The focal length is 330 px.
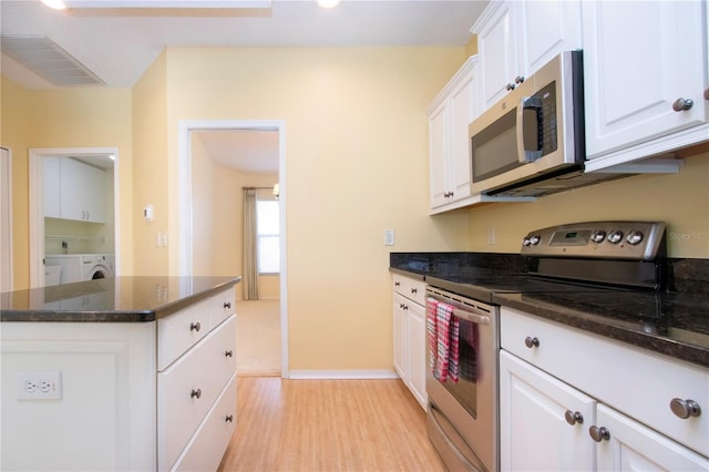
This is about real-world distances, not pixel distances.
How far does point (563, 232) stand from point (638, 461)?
1.10 m

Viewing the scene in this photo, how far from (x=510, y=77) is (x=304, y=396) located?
2.35 metres

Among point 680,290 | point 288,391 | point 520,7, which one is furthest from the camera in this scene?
point 288,391

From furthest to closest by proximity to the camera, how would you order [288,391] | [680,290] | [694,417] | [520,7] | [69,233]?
1. [69,233]
2. [288,391]
3. [520,7]
4. [680,290]
5. [694,417]

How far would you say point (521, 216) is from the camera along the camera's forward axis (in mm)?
2055

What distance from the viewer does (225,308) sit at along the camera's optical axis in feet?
5.34

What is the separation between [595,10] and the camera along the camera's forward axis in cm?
108

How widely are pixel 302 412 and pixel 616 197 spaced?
2.08 m

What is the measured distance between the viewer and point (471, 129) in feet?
6.16

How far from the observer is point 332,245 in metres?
2.75

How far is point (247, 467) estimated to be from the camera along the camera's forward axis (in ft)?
5.33

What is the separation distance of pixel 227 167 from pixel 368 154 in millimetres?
4208

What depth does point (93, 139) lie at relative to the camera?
3.25 meters

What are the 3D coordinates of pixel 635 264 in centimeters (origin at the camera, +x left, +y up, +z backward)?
(-101, -10, -119)

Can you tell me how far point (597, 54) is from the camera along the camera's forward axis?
1090 millimetres

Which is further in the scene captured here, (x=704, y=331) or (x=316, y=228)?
(x=316, y=228)

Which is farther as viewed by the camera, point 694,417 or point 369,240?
point 369,240

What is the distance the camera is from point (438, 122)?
2510 millimetres

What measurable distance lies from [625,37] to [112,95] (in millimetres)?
3997

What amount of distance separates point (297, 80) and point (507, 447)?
2785 millimetres

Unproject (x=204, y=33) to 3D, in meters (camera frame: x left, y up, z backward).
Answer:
(1.17, 1.57, -2.57)

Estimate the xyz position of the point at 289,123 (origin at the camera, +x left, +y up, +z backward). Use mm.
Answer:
(540, 937, -2752)
